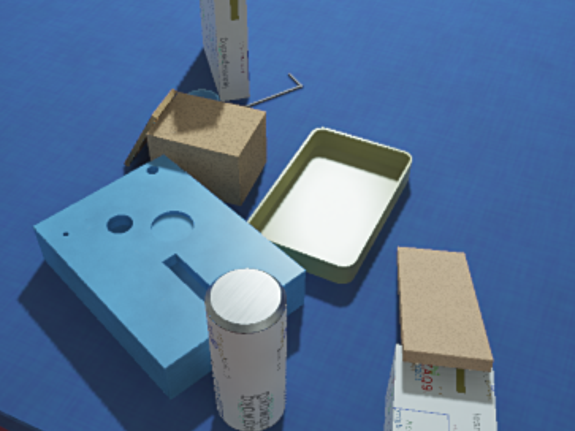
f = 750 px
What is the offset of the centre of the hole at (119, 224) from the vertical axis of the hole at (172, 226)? 5 cm
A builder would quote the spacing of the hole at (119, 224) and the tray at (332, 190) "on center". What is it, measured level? 20 cm
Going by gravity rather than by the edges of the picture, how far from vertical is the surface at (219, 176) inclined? 0 deg
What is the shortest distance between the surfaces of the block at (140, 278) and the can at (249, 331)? 2 cm
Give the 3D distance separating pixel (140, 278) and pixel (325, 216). 20 cm
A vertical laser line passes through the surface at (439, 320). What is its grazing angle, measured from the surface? 65 deg
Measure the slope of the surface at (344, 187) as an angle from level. 0 deg
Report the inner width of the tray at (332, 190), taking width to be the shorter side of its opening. 10 cm
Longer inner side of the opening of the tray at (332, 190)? 16 cm
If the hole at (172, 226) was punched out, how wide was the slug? 4 cm
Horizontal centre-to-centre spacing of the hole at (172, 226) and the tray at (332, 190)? 16 cm
